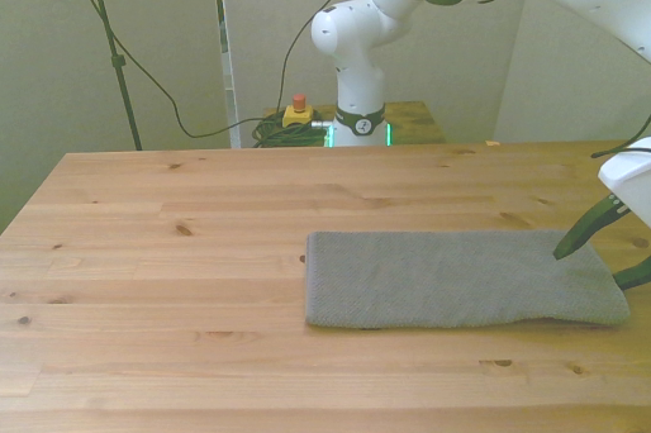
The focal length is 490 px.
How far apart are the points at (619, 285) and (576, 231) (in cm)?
9.5
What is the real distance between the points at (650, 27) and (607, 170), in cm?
25.1
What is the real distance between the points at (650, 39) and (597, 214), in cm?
26.8
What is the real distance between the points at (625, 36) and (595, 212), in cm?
26.9
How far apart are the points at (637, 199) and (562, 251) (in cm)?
10.0
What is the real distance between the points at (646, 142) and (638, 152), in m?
0.02
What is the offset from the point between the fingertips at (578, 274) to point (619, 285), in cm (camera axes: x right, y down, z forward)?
4.6, 1.2, -1.1
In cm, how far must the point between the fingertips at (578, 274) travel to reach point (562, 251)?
5.1
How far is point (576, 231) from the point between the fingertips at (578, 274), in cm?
6.5
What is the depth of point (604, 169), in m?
0.56
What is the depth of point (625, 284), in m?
0.61
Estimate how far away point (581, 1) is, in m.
0.65
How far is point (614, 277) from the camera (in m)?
0.63
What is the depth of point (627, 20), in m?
0.66
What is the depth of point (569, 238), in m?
0.60
